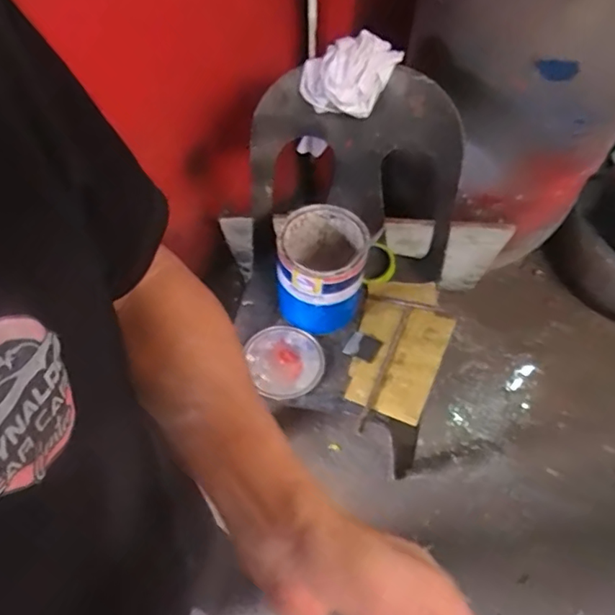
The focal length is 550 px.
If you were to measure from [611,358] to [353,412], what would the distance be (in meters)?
0.86

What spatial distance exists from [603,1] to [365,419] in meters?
0.77

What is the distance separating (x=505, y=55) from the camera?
95.4cm

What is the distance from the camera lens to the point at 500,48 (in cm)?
95.7

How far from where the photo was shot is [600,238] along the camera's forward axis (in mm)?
1373

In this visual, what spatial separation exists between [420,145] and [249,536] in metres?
0.82

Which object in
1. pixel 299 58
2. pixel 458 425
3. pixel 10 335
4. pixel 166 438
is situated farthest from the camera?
pixel 458 425

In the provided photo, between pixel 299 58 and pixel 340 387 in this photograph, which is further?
pixel 299 58

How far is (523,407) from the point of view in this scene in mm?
1390

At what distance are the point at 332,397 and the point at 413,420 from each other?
0.495 ft

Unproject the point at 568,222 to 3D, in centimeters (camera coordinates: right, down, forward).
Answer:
(67.1, -21.9, 141.6)

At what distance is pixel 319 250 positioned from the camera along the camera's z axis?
1128 mm

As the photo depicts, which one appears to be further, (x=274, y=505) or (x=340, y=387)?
(x=340, y=387)

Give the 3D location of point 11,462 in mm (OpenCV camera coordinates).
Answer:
(-128, 67, 239)

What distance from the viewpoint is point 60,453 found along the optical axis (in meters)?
0.27

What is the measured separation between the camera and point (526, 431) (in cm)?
139.7

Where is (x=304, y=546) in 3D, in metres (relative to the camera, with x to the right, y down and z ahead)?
(-0.001, 0.126, 0.290)

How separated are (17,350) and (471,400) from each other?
1.30 metres

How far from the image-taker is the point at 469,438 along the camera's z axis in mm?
1341

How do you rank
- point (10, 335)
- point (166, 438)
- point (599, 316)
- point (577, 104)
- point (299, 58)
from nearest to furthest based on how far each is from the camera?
1. point (10, 335)
2. point (166, 438)
3. point (577, 104)
4. point (299, 58)
5. point (599, 316)

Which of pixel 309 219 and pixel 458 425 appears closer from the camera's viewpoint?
pixel 309 219

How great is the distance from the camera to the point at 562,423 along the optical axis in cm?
140.7

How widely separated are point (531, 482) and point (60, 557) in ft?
4.05
